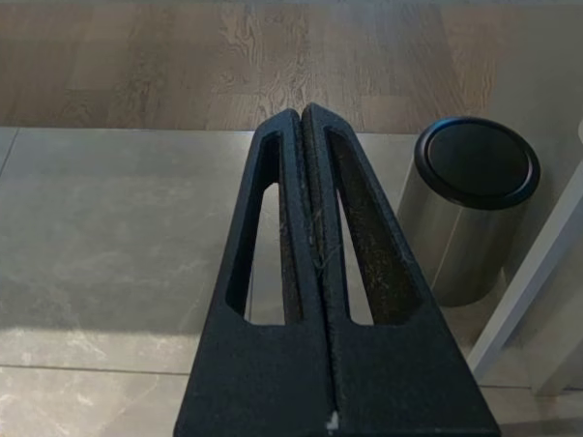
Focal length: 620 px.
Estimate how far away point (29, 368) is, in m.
1.114
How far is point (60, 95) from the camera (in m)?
1.572
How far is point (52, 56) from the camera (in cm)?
167.4
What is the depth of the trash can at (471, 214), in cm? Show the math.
Actual size ≈ 19.3 cm
Endpoints: (404, 188), (515, 232)
Size in pixels = sqrt((515 - 404)^2 + (232 - 188)^2) = 119 px
Distance from the camera = focal length * actual size / size in pixels = 620 * 19.3 / 119 = 100.6 cm
